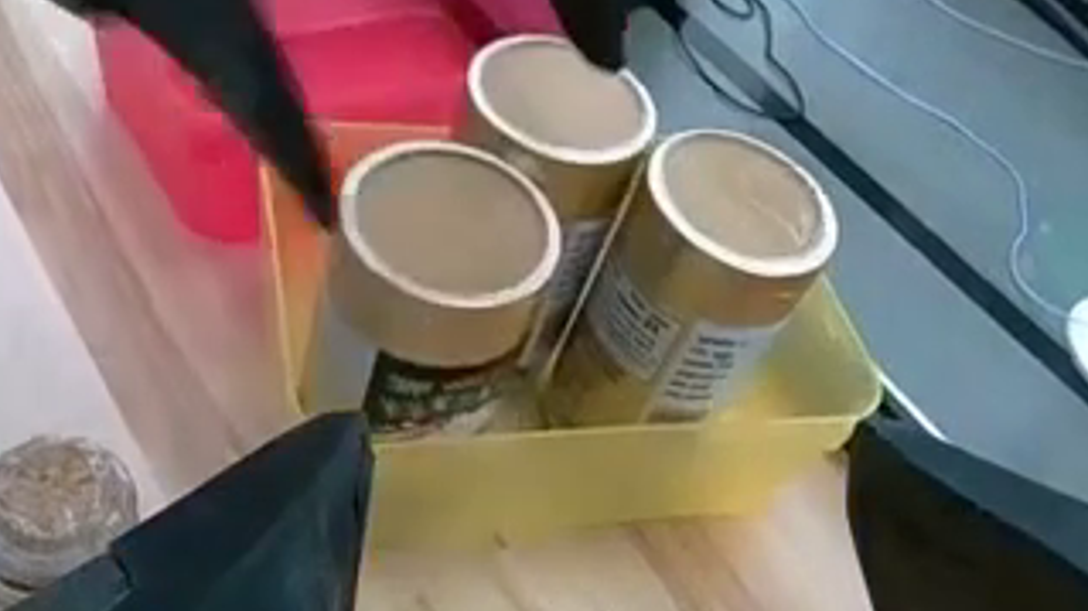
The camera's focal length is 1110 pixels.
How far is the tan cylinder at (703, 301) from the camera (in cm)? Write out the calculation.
Real span ≈ 5.4 cm
Endpoints: (605, 256), (776, 334)
Apparent span = √((776 − 605)² + (334 − 256)²) = 188 px
Depth = focal length × real span / apparent span = 1110 × 5.4 / 188 = 31.9 cm
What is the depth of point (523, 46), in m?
0.344
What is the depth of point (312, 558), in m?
0.086
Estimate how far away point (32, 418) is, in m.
0.345
